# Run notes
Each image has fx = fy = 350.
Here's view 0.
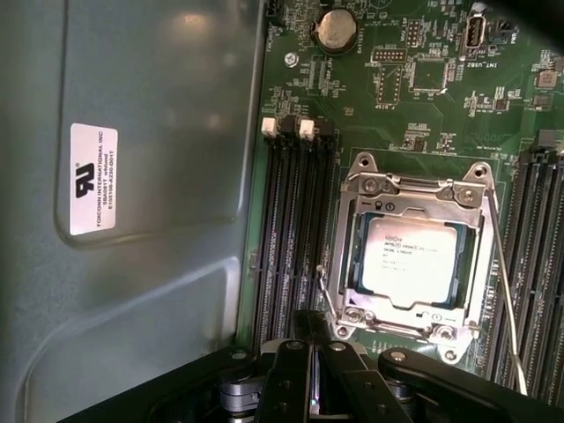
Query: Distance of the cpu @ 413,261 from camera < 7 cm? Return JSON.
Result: {"estimate": false}
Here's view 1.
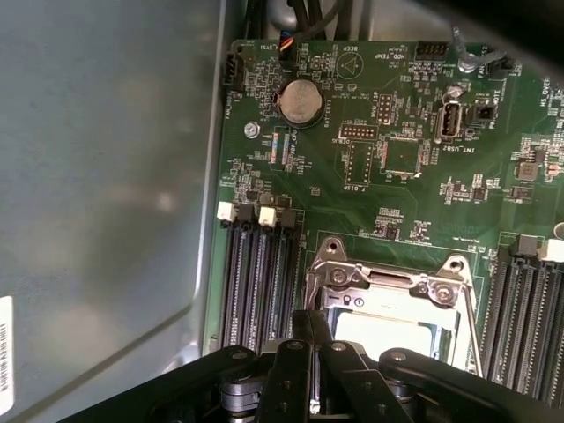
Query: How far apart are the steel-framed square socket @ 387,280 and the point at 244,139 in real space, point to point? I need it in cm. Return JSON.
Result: {"estimate_cm": 9.7}
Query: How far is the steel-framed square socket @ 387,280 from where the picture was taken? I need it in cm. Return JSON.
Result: {"estimate_cm": 15.7}
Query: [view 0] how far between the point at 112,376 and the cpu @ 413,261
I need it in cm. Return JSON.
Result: {"estimate_cm": 14.0}
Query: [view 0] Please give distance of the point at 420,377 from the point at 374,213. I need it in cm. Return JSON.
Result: {"estimate_cm": 9.4}
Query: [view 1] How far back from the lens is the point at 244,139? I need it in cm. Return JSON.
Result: {"estimate_cm": 17.6}
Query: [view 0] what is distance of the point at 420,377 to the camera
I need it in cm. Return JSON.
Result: {"estimate_cm": 9.7}
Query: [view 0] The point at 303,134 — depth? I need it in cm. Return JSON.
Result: {"estimate_cm": 17.5}
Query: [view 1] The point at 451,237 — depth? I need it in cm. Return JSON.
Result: {"estimate_cm": 15.5}
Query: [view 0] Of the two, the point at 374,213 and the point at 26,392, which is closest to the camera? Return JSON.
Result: {"estimate": "point at 26,392"}
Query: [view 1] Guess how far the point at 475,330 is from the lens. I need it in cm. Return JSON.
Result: {"estimate_cm": 15.4}
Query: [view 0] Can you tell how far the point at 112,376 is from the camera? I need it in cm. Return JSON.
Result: {"estimate_cm": 12.0}
